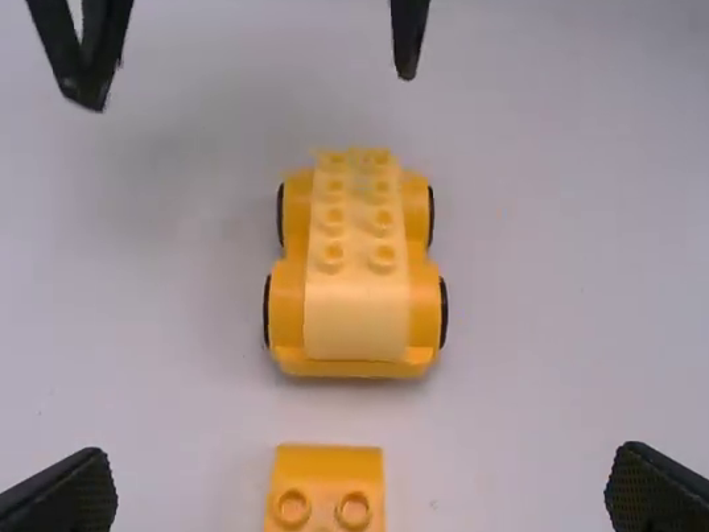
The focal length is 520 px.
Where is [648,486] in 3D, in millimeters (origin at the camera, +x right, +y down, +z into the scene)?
(47, 35, 80)

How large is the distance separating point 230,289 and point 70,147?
0.423 feet

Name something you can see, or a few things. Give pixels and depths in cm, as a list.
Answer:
- yellow car [357, 276]: 15.7 cm

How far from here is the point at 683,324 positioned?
20.1cm

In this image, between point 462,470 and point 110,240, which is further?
point 110,240

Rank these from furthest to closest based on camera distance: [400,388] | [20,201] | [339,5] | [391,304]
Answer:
[339,5] > [20,201] > [400,388] > [391,304]

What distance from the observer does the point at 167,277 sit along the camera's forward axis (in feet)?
0.684

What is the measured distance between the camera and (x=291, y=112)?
28.6 centimetres

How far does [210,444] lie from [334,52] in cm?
25.8

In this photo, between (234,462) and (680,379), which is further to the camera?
(680,379)

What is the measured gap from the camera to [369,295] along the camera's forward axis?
0.157 meters

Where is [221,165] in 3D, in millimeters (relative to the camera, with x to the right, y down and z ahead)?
(-65, -49, 255)

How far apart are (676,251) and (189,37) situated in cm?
30.8

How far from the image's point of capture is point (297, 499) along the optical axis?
13.6cm

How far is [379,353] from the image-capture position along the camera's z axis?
6.35 inches

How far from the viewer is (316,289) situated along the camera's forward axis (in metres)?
0.157

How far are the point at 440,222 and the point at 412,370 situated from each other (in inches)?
3.46

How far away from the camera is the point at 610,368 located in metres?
0.187
